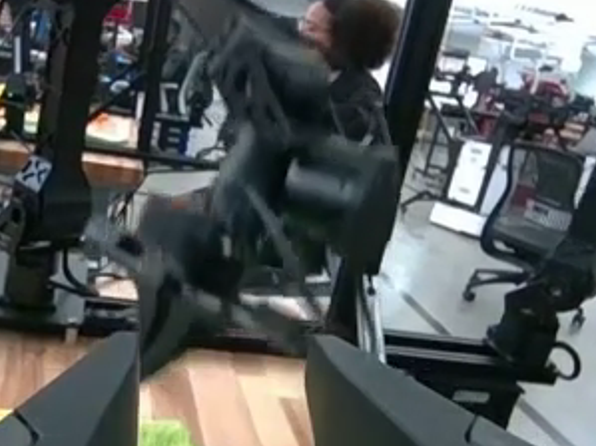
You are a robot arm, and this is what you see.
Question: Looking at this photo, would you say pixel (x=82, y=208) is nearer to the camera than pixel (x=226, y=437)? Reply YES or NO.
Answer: NO

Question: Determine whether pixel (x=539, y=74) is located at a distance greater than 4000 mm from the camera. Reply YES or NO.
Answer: YES

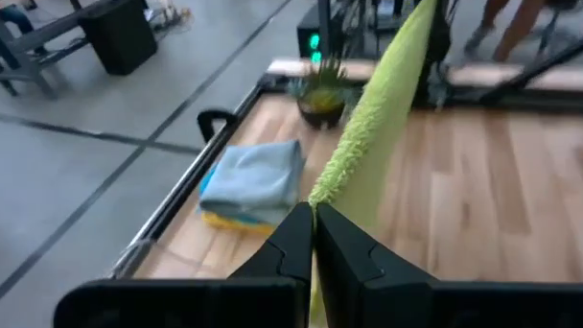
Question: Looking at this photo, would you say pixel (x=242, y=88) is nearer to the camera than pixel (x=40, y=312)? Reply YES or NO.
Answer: NO

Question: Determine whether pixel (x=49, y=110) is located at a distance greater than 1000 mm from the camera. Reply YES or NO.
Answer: YES

